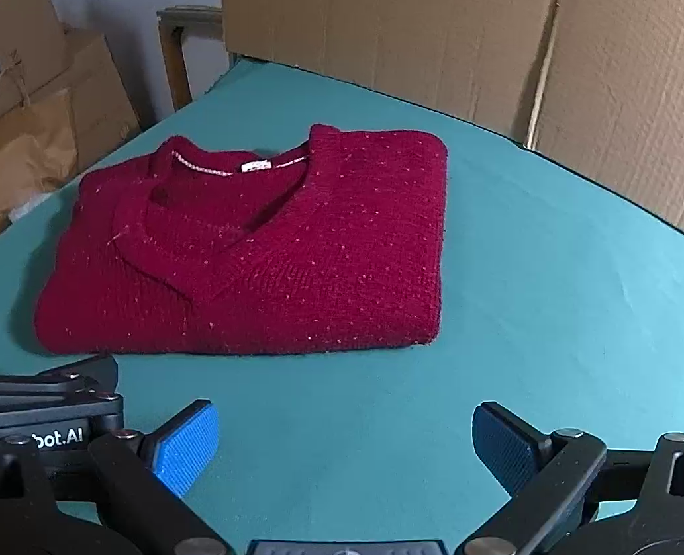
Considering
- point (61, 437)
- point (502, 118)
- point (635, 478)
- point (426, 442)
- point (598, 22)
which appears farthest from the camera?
point (502, 118)

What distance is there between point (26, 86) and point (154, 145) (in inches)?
18.10

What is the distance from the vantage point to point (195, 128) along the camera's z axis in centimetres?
50.4

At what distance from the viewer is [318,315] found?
0.28 m

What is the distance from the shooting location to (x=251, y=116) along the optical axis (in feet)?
1.69

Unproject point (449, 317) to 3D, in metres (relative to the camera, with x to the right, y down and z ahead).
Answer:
(0.072, 0.026, 0.326)

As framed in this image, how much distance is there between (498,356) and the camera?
30.4 cm

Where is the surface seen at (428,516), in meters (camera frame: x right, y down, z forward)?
(0.045, 0.125, 0.237)

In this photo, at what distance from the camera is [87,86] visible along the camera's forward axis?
82.4cm

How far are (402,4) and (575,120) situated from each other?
21.0 cm

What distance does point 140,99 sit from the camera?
101.4 cm

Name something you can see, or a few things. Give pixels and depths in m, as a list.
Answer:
- teal table [575,280]: 0.344 m
- dark red knitted sweater [264,260]: 0.292 m

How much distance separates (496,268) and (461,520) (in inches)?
7.31

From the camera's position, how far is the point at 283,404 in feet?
0.94

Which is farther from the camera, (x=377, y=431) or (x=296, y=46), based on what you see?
(x=296, y=46)

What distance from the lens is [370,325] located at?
28.4 centimetres

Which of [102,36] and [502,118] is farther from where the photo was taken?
[102,36]

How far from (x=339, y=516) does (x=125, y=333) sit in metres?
0.17
